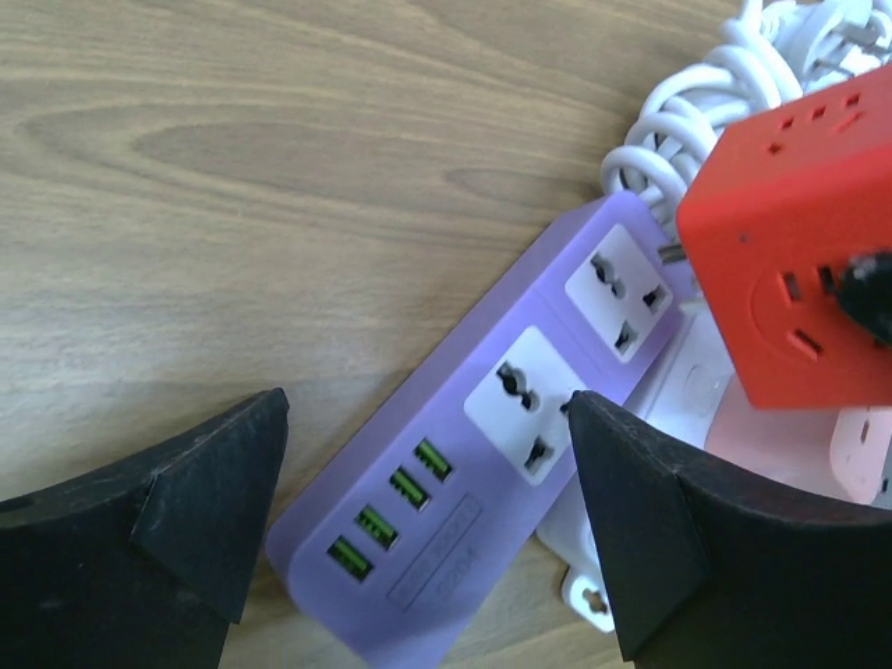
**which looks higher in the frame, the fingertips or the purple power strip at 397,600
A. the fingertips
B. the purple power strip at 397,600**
A

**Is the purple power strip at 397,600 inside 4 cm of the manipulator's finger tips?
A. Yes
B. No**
B

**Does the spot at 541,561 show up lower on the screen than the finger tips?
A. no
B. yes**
B

